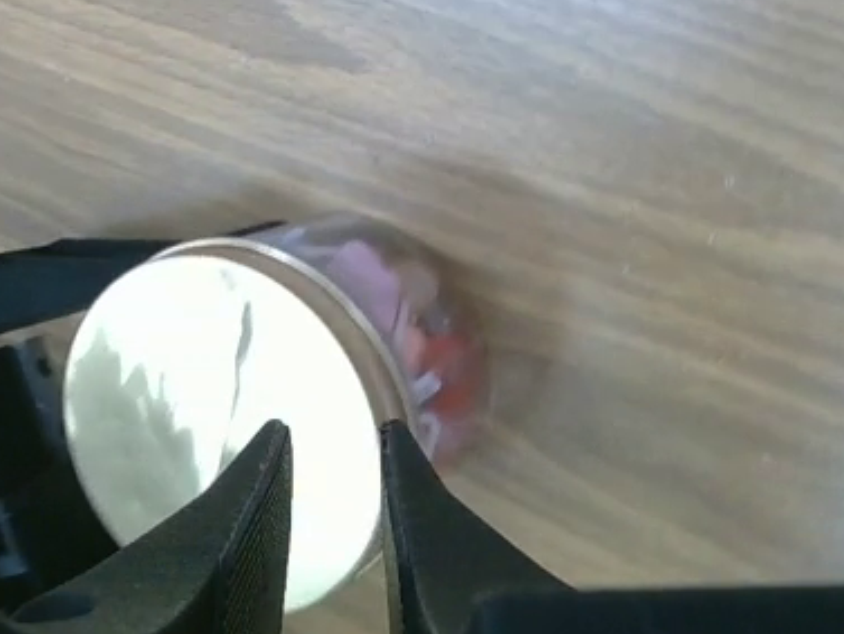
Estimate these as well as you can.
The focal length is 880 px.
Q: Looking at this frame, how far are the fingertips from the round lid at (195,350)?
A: 4.7 cm
